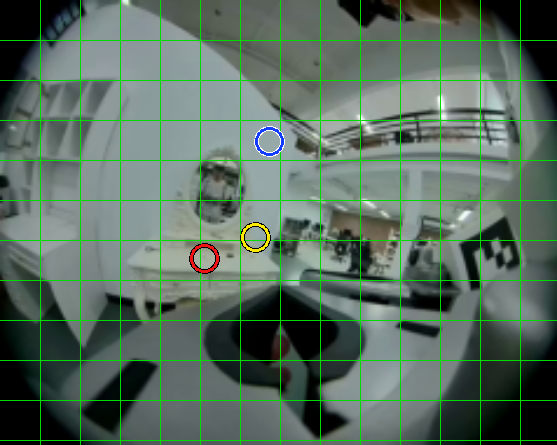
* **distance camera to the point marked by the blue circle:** 1.16 meters
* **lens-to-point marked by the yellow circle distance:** 1.27 meters
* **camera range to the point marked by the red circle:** 0.79 meters
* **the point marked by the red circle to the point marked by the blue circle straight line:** 1.17 meters
